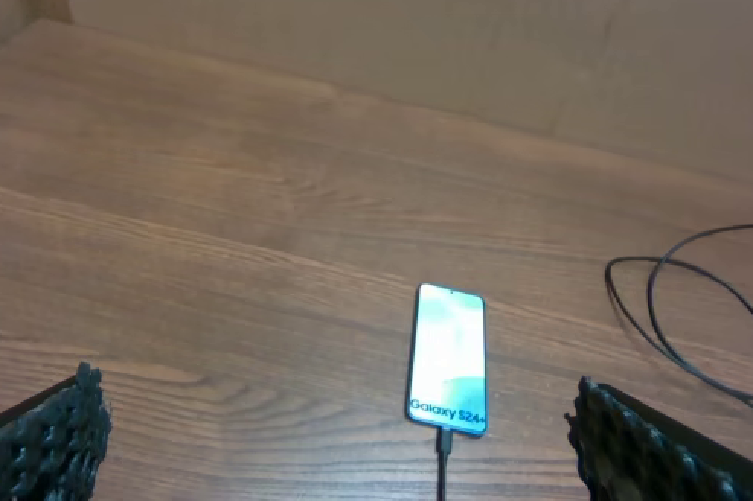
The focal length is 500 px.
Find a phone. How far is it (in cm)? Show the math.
Position in the image: (445, 378)
Opposite edges: (410, 356), (484, 361)
Apparent size = √((484 − 410)² + (361 − 356)²) = 74 px
True size ≈ 7.7 cm
Distance from the camera = focal length × true size ÷ apparent size = 500 × 7.7 ÷ 74 = 52.0 cm
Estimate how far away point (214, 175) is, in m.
0.619
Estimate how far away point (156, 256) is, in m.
0.520
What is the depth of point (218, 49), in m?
0.801
